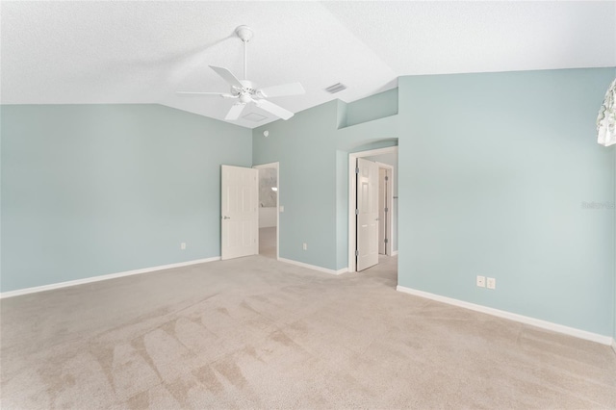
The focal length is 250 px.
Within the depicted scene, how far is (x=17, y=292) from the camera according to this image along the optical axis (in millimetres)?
3332

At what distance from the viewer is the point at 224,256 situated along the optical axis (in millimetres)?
5223

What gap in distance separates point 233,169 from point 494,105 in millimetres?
4484

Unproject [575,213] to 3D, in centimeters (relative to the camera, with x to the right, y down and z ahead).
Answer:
(249, 8, 234)

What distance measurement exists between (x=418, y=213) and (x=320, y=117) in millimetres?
2308

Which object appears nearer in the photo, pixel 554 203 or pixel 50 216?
pixel 554 203

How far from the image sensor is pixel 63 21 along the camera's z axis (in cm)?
202

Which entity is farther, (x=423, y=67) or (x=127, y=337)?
(x=423, y=67)

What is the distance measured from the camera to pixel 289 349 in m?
2.09

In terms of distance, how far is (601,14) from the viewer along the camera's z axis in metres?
1.75

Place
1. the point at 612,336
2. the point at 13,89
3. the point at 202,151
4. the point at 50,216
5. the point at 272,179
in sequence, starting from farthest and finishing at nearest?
1. the point at 272,179
2. the point at 202,151
3. the point at 50,216
4. the point at 13,89
5. the point at 612,336

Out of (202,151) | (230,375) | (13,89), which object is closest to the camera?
(230,375)

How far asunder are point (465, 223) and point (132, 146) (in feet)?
16.7

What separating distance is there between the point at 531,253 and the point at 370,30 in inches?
108

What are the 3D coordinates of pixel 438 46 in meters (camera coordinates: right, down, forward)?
(1.28, -1.55, 2.46)

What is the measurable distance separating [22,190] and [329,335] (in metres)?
4.39

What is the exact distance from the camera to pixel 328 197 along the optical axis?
14.2 ft

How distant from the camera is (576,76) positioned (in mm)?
2352

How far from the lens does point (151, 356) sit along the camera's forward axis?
6.53 feet

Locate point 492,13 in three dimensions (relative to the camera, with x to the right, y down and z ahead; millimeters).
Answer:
(1410, -1462, 1919)

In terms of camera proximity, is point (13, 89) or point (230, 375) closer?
point (230, 375)

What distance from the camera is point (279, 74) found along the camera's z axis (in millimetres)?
3229

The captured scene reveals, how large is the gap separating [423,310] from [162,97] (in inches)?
191
